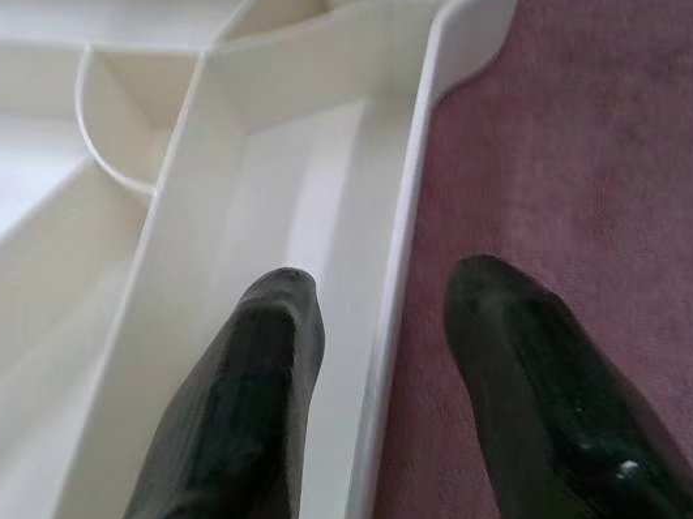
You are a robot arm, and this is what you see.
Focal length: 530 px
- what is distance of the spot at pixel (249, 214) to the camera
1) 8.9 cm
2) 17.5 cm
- 2)
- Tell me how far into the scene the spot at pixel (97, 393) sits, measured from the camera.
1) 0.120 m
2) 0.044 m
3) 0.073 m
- 1)
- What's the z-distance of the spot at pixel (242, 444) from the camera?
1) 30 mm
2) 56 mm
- 2)
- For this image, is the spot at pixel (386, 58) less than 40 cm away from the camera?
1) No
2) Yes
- 2)
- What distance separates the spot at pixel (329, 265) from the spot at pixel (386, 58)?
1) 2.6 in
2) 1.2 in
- 1)
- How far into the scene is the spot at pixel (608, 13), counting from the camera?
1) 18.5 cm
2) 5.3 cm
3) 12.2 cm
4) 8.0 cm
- 1)
